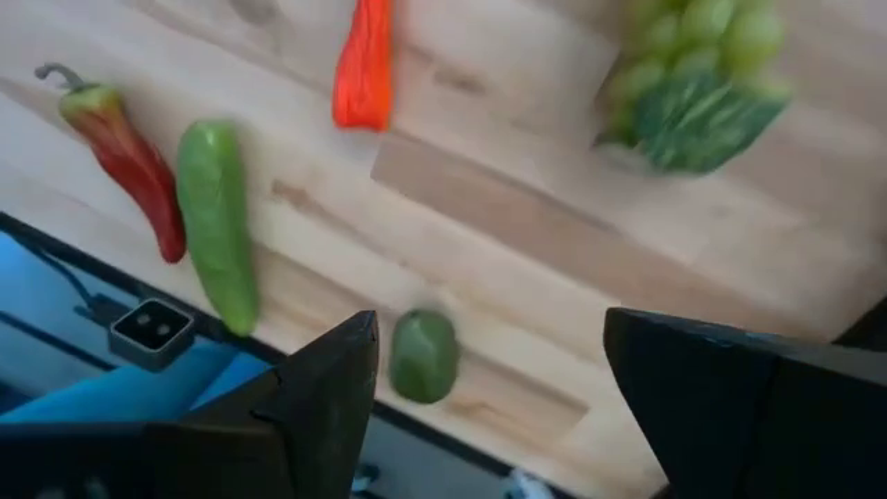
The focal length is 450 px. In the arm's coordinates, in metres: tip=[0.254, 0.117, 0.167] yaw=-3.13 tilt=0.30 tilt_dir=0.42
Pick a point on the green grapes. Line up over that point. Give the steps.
Green grapes: at (693, 76)
Going straight down, the gripper lands at: (553, 146)
Offset right in the image ≈ 0.057 m
Offset up in the image ≈ 0.045 m
Image right, in the arm's axes = (cos(yaw), sin(yaw)) = (cos(-3.13), sin(-3.13)) = (-1.000, -0.012)
Image up, in the arm's axes = (-sin(yaw), cos(yaw)) = (0.012, -1.000)
Move = offset right × image right + offset up × image up = 0.057 × (-1.000, -0.012) + 0.045 × (0.012, -1.000) = (-0.056, -0.046) m
Target = tip + move = (0.254, 0.117) + (-0.056, -0.046) = (0.198, 0.071) m
Length of the move = √((-0.056)² + (-0.046)²) = 0.072 m
Already lined up (within 0.02 m)? 0.072 ≥ 0.02, so no
